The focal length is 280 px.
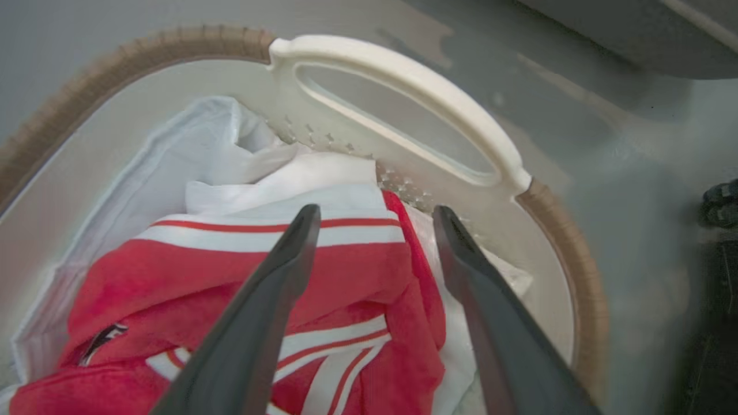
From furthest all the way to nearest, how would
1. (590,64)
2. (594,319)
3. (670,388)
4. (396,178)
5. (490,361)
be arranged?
(590,64) → (670,388) → (396,178) → (594,319) → (490,361)

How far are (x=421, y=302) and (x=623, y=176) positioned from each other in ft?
1.07

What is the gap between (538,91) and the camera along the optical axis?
322 millimetres

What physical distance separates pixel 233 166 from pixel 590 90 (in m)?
0.40

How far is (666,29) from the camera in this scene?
0.22 m

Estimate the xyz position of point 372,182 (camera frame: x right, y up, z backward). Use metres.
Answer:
(0.001, 0.009, -0.159)

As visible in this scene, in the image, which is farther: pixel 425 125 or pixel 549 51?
pixel 549 51

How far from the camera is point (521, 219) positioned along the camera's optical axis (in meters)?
0.13

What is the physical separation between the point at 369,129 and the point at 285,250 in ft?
0.28

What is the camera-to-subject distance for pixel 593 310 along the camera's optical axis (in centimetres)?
10.8

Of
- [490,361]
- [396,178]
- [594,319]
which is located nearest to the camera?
[490,361]

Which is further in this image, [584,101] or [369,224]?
[584,101]

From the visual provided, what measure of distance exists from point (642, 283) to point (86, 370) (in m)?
0.45

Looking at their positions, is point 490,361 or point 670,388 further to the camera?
point 670,388

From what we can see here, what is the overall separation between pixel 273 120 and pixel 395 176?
75mm

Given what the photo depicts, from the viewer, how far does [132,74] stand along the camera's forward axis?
0.362 feet

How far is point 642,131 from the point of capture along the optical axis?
33.1 centimetres

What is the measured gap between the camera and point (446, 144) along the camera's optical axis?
12.8cm

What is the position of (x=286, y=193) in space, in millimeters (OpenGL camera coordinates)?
(-47, 2, -156)

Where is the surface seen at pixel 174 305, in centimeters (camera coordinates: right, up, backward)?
(-8.6, -4.8, -12.0)

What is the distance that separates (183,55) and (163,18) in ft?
0.81

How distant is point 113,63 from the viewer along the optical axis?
10.2 cm

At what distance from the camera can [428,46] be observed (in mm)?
315
